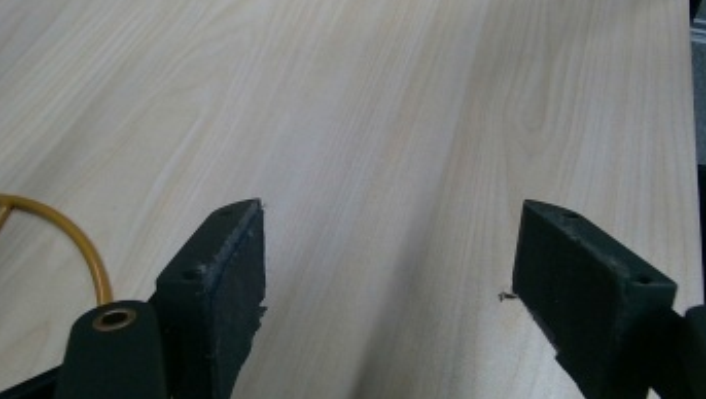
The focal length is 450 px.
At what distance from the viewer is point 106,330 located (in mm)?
65

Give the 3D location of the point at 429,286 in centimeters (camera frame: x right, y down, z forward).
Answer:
(3.0, 3.4, 17.5)

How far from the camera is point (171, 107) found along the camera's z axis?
0.228 metres

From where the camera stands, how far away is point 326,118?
220 mm

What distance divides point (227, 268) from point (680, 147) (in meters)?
0.215

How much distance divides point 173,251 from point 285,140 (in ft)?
0.234

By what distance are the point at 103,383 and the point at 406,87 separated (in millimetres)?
199

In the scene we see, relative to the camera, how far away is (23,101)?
0.773 ft

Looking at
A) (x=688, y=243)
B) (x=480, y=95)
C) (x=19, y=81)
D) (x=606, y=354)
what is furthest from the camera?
(x=19, y=81)

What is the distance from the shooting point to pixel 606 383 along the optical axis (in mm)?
73

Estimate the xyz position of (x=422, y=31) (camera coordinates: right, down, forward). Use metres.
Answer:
(0.039, -0.093, 0.248)

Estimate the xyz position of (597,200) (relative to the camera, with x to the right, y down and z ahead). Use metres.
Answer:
(0.105, 0.000, 0.191)

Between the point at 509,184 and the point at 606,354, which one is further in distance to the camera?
the point at 509,184

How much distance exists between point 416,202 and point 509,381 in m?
0.078

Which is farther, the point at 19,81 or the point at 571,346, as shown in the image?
the point at 19,81

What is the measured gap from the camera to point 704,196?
1.237 feet

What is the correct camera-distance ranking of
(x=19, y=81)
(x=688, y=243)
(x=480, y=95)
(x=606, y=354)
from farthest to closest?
(x=19, y=81), (x=480, y=95), (x=688, y=243), (x=606, y=354)

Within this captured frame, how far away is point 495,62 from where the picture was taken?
0.768 ft

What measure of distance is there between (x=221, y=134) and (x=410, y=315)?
125mm

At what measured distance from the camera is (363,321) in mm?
169

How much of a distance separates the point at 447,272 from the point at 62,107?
21.1 centimetres

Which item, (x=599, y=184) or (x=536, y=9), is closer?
(x=599, y=184)

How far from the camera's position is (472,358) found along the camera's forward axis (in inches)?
6.32
